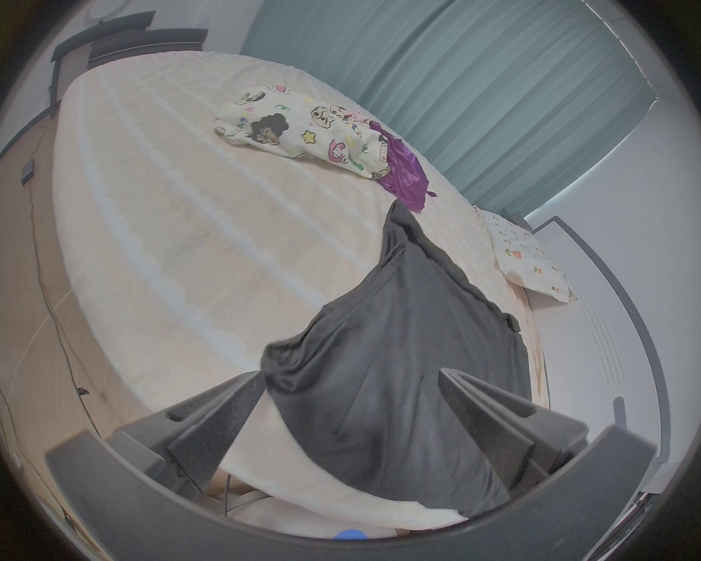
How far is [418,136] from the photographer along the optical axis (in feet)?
3.912

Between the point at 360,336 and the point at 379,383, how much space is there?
0.045 metres

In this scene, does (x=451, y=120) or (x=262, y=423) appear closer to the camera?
(x=262, y=423)

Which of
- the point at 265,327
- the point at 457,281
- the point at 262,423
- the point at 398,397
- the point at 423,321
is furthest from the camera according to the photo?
the point at 457,281

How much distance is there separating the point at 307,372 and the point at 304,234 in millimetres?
137

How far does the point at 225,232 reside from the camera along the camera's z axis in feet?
0.485

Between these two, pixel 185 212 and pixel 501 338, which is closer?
pixel 185 212

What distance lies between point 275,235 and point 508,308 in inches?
26.63

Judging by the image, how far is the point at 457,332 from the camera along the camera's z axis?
0.252m

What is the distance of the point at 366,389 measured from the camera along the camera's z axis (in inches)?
5.70

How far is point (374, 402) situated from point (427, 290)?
175mm

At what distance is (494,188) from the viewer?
3.955ft

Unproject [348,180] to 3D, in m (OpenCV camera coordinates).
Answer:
(-0.004, -0.174, 0.306)

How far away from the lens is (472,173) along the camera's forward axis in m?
1.203

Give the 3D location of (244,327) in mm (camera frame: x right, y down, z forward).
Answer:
(-76, 34, 125)

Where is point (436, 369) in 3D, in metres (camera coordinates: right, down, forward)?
(0.098, 0.101, 0.194)

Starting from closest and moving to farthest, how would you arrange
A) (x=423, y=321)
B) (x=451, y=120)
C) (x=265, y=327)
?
(x=265, y=327), (x=423, y=321), (x=451, y=120)

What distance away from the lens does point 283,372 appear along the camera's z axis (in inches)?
4.78

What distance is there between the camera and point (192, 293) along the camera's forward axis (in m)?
0.113

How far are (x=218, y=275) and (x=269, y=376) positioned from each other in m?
0.085

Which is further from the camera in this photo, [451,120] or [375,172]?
[451,120]

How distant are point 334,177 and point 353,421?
0.323m

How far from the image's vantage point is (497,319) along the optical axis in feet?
1.209
